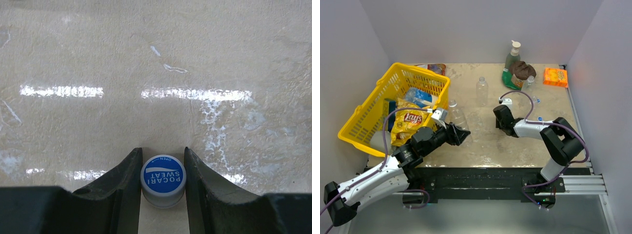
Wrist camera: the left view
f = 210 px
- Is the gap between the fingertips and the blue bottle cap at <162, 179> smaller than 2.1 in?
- Yes.
